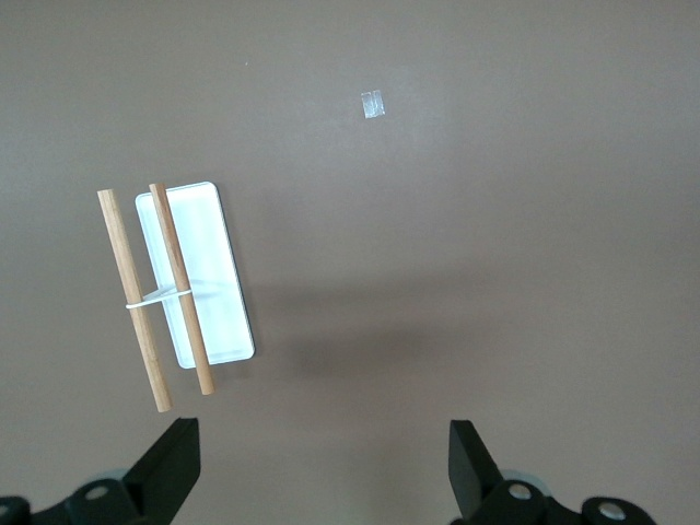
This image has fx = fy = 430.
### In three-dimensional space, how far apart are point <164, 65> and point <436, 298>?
Somewhere around 449 mm.

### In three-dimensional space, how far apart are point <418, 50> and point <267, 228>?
Somewhere around 285 mm.

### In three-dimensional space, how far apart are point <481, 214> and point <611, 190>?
Somewhere around 165 mm.

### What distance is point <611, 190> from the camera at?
The camera is 530 mm from point <611, 190>.

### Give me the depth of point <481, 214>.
Close to 539 mm.

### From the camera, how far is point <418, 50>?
Depth: 505 mm.

